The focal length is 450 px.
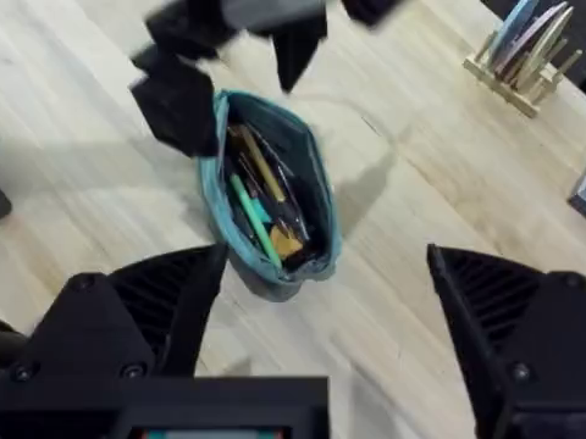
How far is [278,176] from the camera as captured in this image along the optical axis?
48.7 cm

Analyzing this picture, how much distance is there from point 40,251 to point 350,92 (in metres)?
0.405

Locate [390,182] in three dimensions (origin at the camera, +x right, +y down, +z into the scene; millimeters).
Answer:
(121, -46, 547)

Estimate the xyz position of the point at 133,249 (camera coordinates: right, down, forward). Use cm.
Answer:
(-16.6, 3.1, 48.0)

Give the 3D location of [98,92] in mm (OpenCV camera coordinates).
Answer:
(-228, -150, 538)

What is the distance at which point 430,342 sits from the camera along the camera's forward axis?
19.03 inches

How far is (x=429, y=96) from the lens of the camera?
0.603 metres

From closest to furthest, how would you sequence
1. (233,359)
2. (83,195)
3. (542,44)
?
(233,359), (83,195), (542,44)

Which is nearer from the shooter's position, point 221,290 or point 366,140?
point 221,290

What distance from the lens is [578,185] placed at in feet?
1.912

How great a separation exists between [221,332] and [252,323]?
0.104 ft

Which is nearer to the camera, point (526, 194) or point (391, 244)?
point (391, 244)

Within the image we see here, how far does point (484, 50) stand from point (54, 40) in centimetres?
55.6

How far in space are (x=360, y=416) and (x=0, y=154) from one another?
1.534 feet

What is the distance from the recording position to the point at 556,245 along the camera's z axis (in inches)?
21.47

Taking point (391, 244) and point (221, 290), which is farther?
point (391, 244)

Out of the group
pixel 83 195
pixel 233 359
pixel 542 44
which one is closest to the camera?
pixel 233 359

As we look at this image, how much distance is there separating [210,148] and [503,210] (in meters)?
0.397

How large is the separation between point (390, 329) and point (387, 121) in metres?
0.269

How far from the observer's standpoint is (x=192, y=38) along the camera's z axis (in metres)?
0.287

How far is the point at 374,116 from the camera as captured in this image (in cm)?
57.9

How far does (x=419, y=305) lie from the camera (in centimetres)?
49.7

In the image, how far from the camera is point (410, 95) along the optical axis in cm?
60.0
